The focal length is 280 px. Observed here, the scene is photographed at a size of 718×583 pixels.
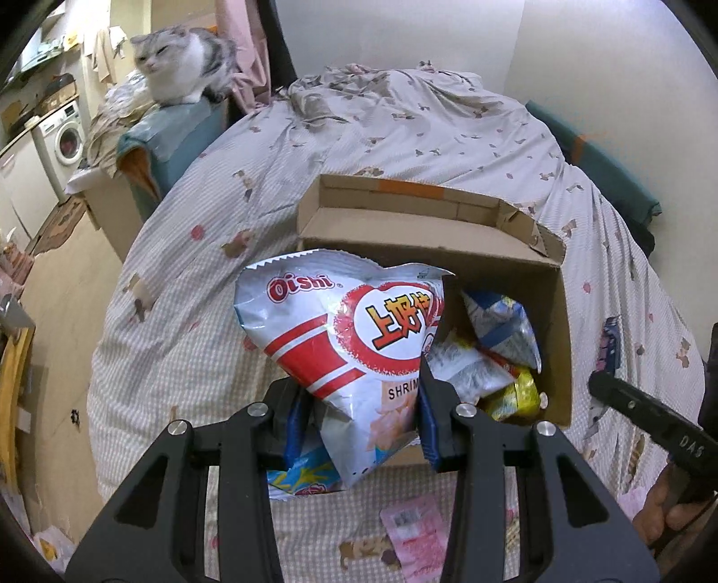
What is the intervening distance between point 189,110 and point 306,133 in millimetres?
389

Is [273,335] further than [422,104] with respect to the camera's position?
No

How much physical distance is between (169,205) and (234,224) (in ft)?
0.367

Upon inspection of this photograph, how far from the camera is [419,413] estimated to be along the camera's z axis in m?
0.085

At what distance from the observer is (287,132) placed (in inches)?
26.06

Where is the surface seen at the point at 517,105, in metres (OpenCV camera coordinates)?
(0.696, -0.812, 0.884)

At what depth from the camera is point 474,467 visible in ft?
0.170

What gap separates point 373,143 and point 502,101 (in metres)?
0.738

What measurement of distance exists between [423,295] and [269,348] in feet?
0.217

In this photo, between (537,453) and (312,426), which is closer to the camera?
(537,453)

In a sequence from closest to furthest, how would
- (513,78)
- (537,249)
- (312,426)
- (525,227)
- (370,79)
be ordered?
(312,426) → (537,249) → (525,227) → (370,79) → (513,78)

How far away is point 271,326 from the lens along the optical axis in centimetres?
7.7

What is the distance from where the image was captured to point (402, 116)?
79.5cm

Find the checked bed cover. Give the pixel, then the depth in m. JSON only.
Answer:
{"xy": [189, 323], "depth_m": 0.299}

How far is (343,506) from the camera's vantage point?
0.205 meters

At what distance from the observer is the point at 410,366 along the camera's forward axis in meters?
0.086

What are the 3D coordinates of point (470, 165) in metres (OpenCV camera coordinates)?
(0.279, -0.310, 0.616)

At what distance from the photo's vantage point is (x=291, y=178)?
1.654 ft
